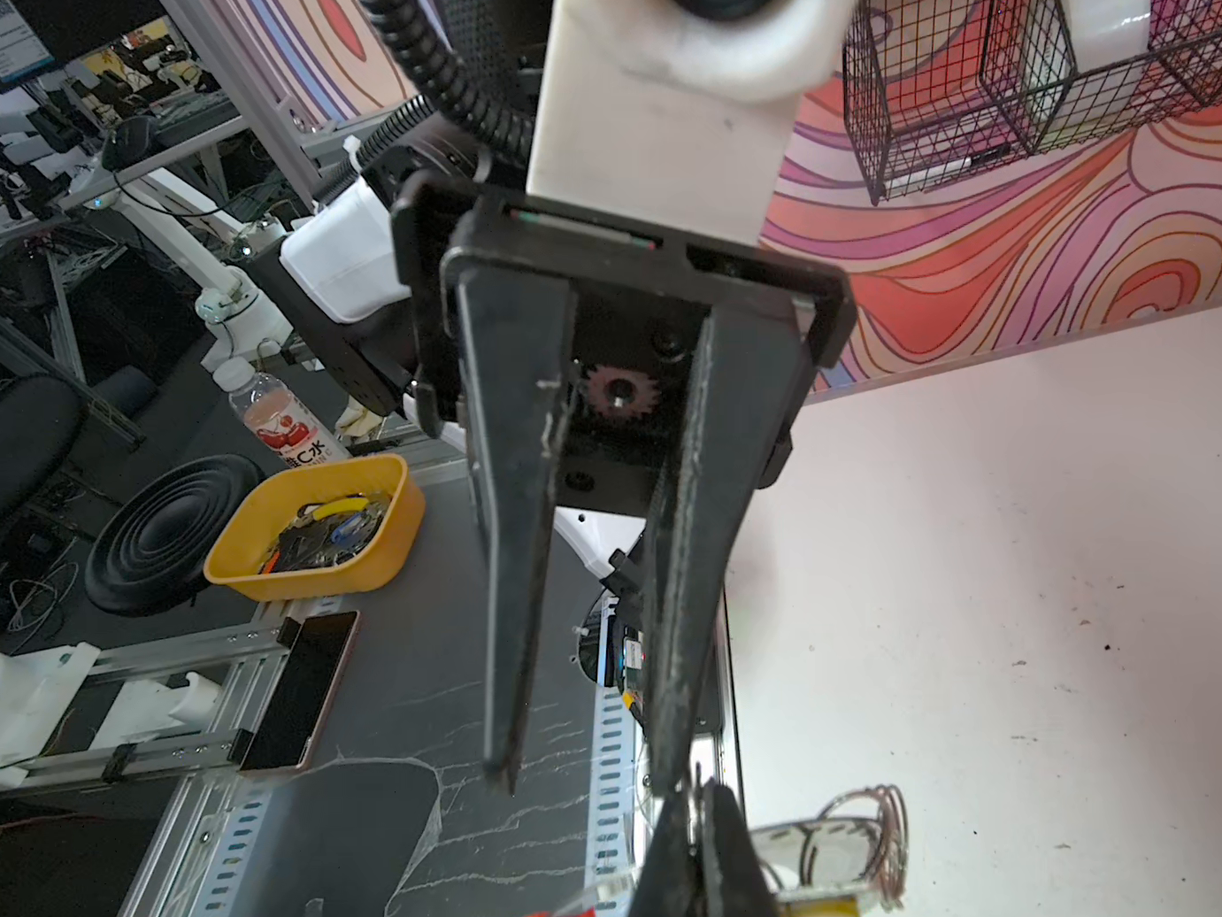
The yellow tray at pixel (313, 484) would end up on which side, left or right, if the picture were turned through 180°? Answer: right
Would you need to add to the yellow tray at pixel (313, 484)'s x-coordinate to reach the centre's x? Answer: yes
